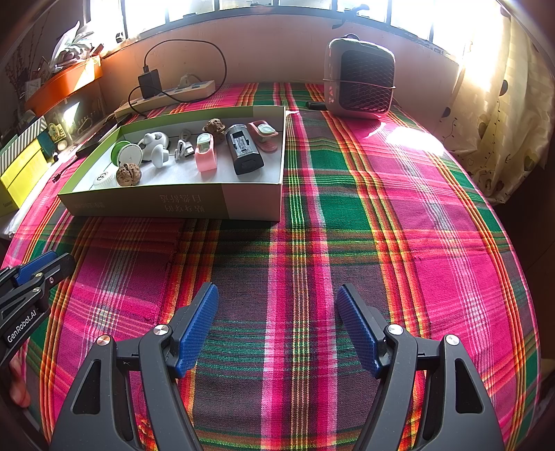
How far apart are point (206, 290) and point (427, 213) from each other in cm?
19.2

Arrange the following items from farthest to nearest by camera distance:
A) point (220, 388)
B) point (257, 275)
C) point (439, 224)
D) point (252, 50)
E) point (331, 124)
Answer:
point (252, 50), point (331, 124), point (439, 224), point (257, 275), point (220, 388)

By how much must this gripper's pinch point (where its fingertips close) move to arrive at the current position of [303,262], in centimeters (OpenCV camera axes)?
(1.6, -1.8, 0.6)

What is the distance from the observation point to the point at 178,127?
0.23 metres

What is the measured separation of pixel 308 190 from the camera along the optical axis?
174 millimetres

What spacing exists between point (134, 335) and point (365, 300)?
14.6 cm

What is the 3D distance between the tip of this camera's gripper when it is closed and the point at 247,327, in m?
0.03

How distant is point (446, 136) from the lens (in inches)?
17.81

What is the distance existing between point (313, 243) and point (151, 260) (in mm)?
116

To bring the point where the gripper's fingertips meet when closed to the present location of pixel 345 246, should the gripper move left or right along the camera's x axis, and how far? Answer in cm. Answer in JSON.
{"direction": "right", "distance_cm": 4.6}

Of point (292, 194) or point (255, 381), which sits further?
point (292, 194)

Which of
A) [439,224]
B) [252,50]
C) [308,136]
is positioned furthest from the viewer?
[252,50]

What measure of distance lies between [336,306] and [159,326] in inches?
3.71

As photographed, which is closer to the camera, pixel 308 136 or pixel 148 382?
pixel 148 382

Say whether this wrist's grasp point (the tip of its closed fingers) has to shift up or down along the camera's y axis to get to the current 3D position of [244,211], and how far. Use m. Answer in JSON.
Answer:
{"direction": "up", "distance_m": 0.051}

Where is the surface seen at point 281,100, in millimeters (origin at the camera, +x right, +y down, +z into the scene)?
(10, -238, 333)

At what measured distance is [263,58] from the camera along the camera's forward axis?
38.9cm

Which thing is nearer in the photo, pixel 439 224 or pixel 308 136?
pixel 439 224

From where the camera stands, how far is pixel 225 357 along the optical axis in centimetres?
9.8

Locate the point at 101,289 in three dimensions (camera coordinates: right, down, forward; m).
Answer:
(-0.131, 0.042, 0.117)

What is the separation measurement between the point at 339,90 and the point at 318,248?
0.25 metres

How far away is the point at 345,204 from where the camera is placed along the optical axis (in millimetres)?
167

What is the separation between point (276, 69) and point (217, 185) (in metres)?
0.47

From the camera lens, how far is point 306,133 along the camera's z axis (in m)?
0.24

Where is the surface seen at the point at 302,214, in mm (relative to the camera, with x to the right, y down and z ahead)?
(20, -14, 160)

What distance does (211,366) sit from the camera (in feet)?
0.31

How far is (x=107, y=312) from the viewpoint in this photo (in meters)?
0.11
